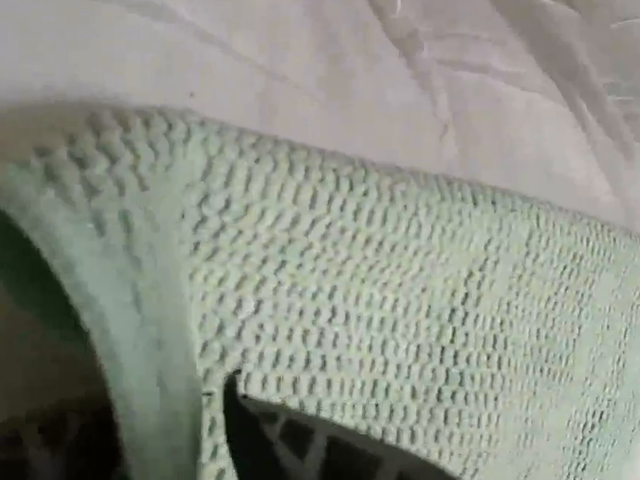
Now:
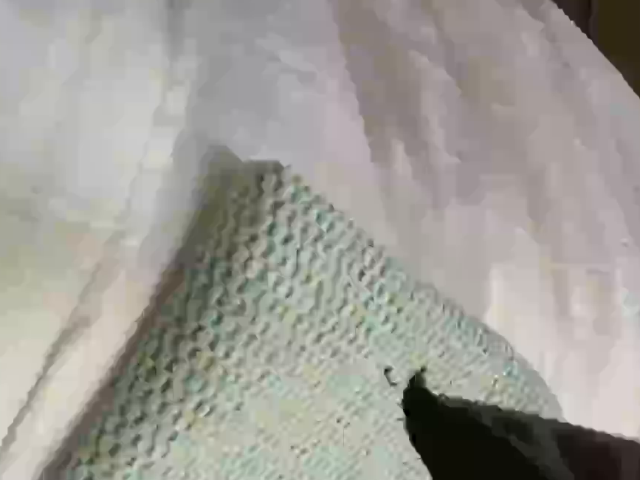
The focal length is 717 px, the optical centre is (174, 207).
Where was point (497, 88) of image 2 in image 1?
[607, 4]
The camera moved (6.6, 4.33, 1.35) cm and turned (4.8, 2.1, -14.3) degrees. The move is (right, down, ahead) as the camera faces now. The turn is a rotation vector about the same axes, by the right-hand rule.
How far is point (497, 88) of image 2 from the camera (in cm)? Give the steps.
In image 1: (607, 4)
Lens distortion: too large to triangulate
Estimated depth ≈ 36.3 cm
